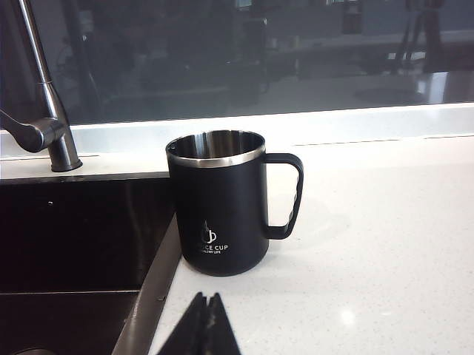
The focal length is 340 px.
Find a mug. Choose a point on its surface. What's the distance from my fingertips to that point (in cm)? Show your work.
Where the fingertips would meet: pixel (209, 307), depth ≈ 9.6 cm
Mug: pixel (218, 166), depth ≈ 24.6 cm
Forward = object depth - fingertip depth = 24.6 - 9.6 = 15.0 cm
Right of the fingertips ≈ -0.8 cm
Down from the fingertips ≈ -4.4 cm
Straight-line distance = √(forward² + right² + down²) = √(15.0² + (-0.8)² + (-4.4)²) = 15.7 cm
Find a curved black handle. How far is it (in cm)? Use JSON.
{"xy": [282, 232], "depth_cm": 29.9}
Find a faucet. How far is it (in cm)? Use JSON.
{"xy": [48, 132], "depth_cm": 50.9}
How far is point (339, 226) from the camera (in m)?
0.352
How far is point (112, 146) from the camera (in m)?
0.619
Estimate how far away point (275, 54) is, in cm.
57.0
